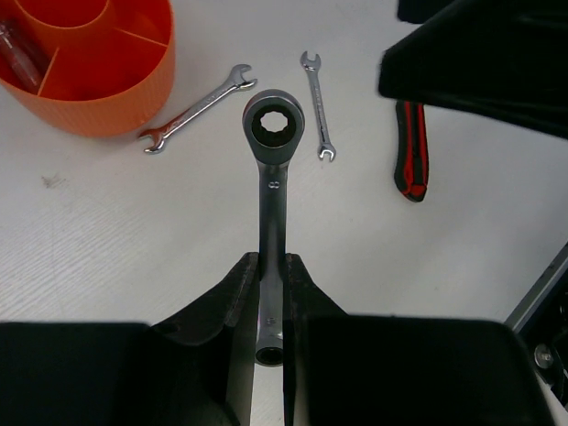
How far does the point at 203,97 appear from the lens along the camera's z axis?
384mm

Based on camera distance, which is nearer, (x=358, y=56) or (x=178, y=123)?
(x=178, y=123)

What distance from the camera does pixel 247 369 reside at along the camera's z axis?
0.110 m

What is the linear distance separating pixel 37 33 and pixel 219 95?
6.67 inches

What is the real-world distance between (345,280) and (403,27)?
339 mm

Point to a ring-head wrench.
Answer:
[274, 133]

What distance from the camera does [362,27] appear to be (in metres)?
0.454

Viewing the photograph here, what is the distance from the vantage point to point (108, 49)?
0.931ft

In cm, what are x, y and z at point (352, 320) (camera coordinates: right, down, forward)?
(0.7, 1.0, 3.4)

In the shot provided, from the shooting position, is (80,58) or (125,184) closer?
(80,58)

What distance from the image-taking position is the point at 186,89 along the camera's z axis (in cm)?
38.1

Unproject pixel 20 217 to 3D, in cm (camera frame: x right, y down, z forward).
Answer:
(-23.9, 0.4, 32.0)

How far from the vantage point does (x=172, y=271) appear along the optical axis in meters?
0.345

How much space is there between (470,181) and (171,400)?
0.482 m

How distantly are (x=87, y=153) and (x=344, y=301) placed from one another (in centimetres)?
29.9

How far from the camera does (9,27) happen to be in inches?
10.48

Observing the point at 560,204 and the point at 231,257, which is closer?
the point at 231,257

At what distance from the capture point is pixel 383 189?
1.377 ft
